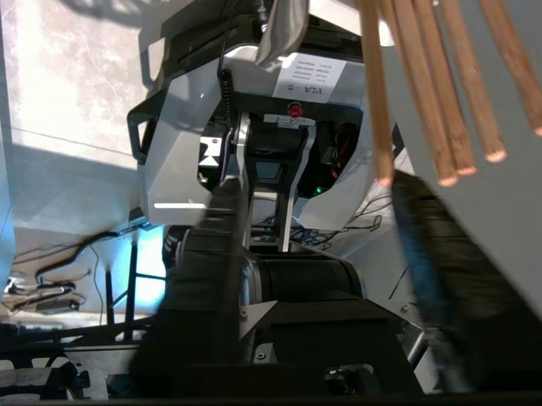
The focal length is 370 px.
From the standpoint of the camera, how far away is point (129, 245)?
67.50 inches

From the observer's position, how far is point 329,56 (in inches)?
22.66

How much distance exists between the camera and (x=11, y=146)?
1077 mm

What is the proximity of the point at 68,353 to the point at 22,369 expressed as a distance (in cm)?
5.1

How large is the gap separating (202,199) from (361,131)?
1.364ft

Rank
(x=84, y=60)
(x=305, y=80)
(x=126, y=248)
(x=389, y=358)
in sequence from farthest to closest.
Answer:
(x=126, y=248), (x=84, y=60), (x=305, y=80), (x=389, y=358)

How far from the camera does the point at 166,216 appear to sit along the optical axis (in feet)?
3.197

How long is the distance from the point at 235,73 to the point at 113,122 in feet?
1.930

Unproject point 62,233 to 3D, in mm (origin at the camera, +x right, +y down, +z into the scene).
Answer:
(-869, 126, 1550)

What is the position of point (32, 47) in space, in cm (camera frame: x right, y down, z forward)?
(-52.6, -34.5, 82.4)

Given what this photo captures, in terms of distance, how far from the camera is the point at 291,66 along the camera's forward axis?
1.949 feet

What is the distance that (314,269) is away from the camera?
558mm

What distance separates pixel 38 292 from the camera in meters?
2.119

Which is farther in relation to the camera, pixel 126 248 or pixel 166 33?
pixel 126 248

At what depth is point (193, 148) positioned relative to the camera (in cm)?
75.5

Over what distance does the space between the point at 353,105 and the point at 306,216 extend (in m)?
0.422

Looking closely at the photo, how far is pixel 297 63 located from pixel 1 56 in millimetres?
693

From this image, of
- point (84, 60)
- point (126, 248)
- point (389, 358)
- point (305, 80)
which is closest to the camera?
point (389, 358)

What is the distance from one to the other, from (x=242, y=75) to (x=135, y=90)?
46.6 cm

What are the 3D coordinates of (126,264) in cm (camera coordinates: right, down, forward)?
(-74.4, 31.3, 189.5)

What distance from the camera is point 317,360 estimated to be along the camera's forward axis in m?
0.415

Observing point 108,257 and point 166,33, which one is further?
point 108,257

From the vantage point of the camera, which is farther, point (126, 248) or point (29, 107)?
point (126, 248)
